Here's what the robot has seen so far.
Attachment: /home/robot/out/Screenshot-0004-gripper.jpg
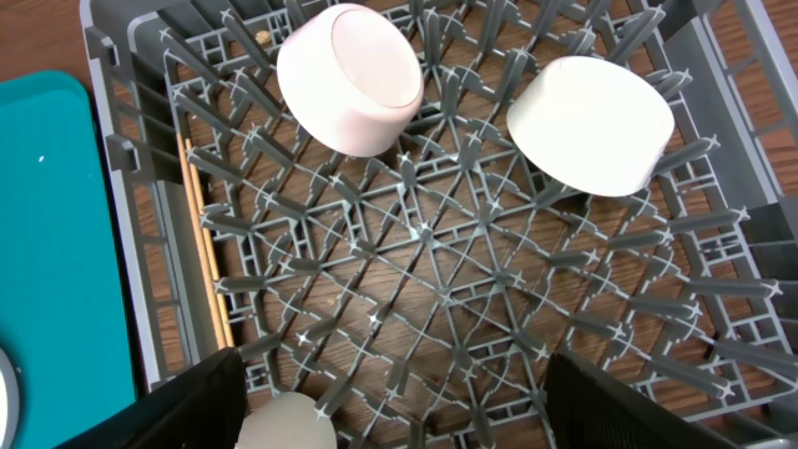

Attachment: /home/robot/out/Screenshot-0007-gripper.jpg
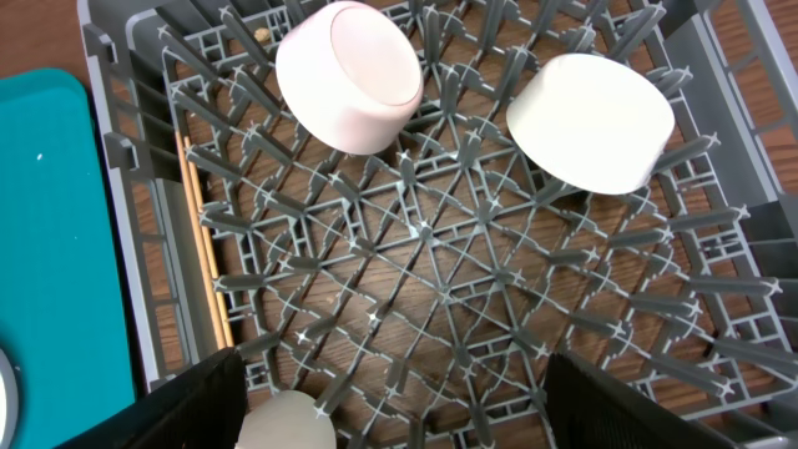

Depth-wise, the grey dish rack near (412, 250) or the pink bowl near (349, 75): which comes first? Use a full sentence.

Of the grey dish rack near (412, 250) and the pink bowl near (349, 75), the shallower in depth is the pink bowl.

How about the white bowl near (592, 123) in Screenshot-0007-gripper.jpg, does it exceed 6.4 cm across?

yes

